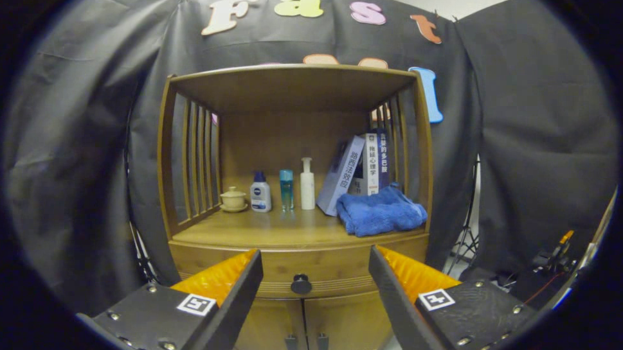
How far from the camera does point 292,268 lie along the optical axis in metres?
0.357

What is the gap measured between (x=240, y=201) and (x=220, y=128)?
30.7cm

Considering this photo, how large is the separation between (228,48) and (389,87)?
0.702m

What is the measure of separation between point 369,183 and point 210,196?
47.5 centimetres

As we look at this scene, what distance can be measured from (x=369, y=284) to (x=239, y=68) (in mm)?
569

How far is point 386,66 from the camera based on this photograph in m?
0.766

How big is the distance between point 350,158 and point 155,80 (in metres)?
0.853

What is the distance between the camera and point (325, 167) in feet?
2.379

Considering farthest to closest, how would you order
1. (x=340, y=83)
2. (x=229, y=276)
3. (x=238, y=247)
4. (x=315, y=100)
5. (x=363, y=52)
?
(x=363, y=52)
(x=315, y=100)
(x=340, y=83)
(x=238, y=247)
(x=229, y=276)

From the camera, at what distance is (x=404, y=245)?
1.219 feet

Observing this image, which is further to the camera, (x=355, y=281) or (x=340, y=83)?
(x=340, y=83)

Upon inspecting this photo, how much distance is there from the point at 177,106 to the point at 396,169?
804mm

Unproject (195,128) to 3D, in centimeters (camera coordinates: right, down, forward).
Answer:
(-30.9, -14.0, 48.9)

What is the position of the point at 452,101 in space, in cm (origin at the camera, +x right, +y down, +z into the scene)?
(69.0, -41.0, 80.4)

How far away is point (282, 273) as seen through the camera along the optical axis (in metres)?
0.356

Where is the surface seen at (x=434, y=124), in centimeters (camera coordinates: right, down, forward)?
(55.5, -26.0, 80.6)

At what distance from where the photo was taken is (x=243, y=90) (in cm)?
45.7

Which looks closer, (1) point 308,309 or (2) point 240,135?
(1) point 308,309

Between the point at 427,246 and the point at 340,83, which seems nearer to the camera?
the point at 427,246

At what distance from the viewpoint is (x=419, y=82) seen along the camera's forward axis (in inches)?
15.09

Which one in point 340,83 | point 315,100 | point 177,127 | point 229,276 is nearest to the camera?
point 229,276

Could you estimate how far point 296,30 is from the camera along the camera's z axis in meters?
0.712

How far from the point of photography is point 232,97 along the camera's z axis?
0.498m
